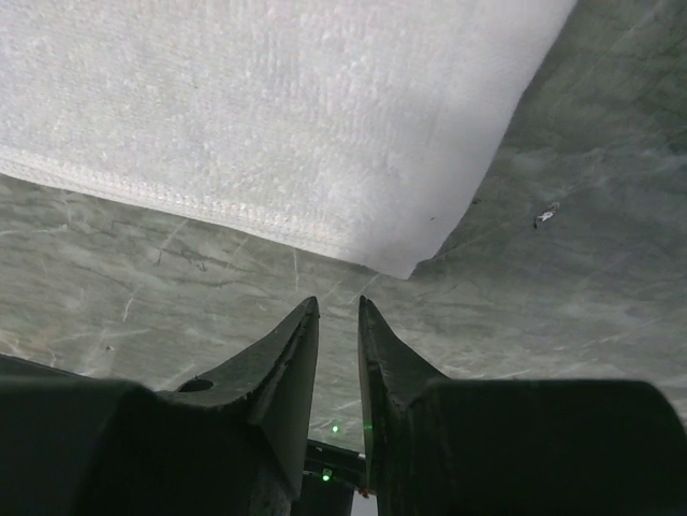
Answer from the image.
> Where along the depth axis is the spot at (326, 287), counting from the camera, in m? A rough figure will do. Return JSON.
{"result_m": 0.17}
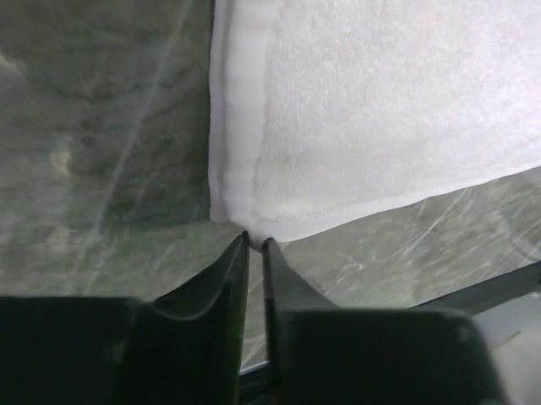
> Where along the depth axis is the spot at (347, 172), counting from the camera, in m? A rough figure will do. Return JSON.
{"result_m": 0.17}
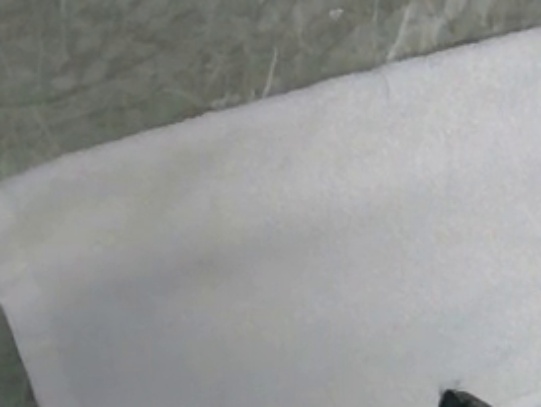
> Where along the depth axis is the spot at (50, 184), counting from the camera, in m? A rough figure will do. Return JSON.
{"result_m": 0.31}
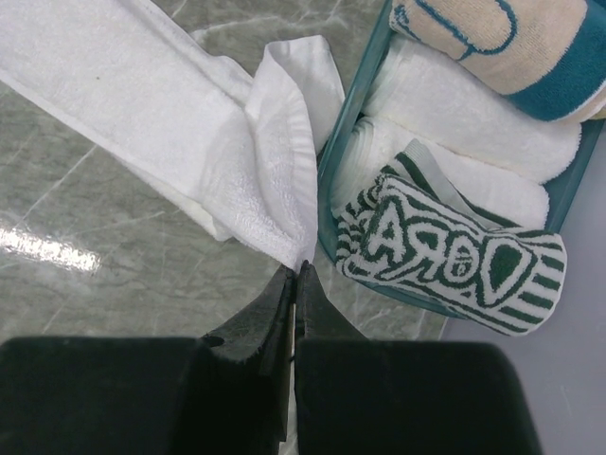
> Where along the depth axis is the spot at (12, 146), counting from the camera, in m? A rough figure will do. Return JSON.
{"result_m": 0.32}
